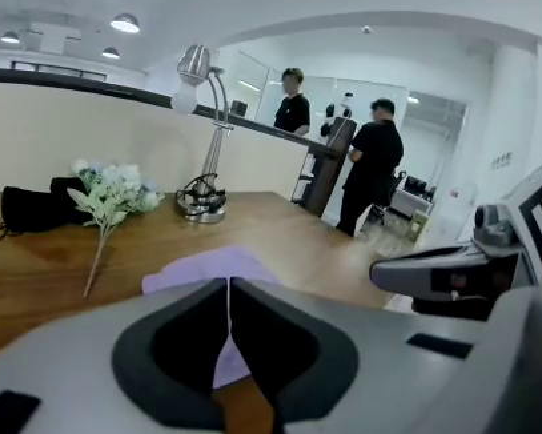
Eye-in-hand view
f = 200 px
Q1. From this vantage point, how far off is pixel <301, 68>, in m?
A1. 3.412 meters.

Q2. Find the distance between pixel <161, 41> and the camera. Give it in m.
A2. 2.680 meters.

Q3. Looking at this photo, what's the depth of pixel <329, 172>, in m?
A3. 1.566 meters.

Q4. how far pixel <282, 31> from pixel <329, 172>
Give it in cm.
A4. 166.8 centimeters.

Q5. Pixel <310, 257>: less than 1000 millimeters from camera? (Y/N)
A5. Y.

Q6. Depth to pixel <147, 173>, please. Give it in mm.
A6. 476 millimeters.

